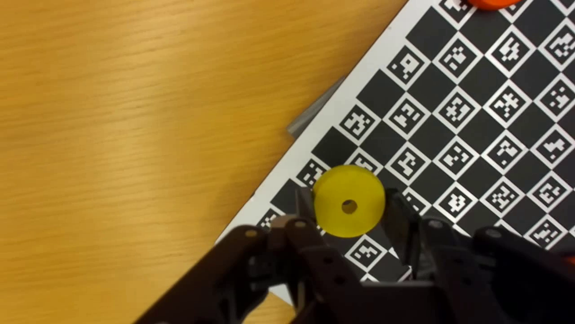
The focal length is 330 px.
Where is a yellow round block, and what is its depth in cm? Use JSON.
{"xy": [348, 188], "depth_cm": 16.0}
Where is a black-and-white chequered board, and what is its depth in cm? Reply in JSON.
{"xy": [448, 113], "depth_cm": 18.7}
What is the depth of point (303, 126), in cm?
19.9
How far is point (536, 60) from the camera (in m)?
0.18
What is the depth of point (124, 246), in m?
0.24
